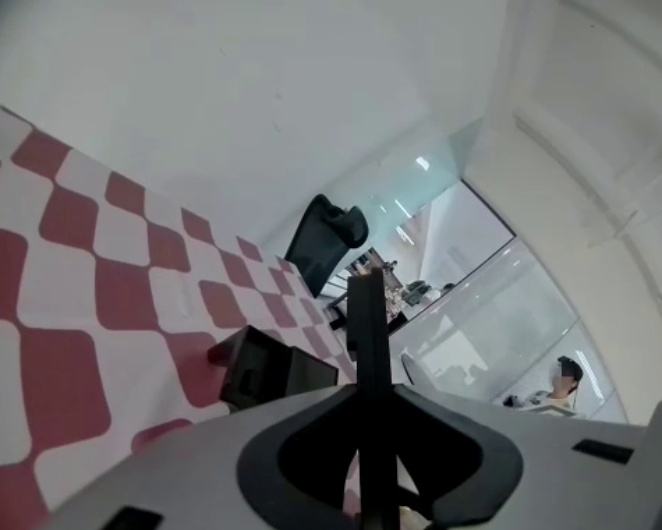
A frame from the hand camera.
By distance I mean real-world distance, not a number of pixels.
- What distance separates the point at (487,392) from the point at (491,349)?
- roughly 0.5 metres
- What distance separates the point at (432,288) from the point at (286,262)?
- roughly 2.0 metres
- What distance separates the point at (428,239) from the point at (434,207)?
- roughly 0.4 metres
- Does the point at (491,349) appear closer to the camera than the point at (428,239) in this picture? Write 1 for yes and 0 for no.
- 1
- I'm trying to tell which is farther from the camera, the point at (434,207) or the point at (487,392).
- the point at (434,207)
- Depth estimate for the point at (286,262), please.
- roughly 0.6 metres
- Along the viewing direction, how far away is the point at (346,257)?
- roughly 2.1 metres
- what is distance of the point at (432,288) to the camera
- roughly 2.2 metres
